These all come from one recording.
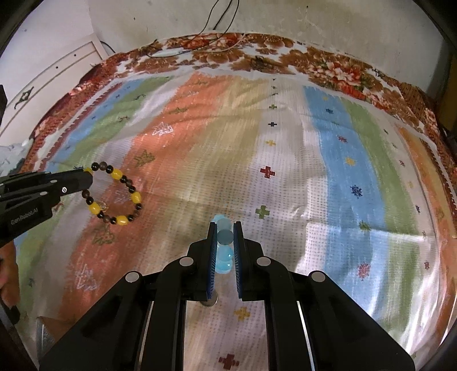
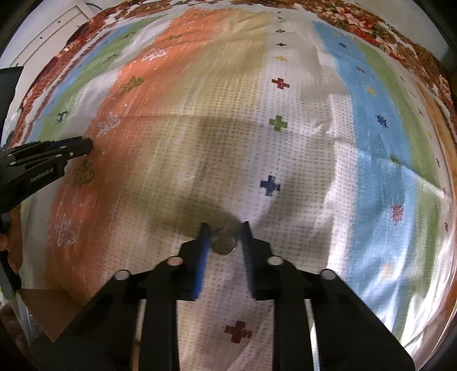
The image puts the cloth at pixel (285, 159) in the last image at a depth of 13.4cm.
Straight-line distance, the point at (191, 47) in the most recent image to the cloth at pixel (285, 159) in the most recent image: 22.4cm.
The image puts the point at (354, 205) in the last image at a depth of 12.0cm.
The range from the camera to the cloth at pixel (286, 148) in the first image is 25.3cm.
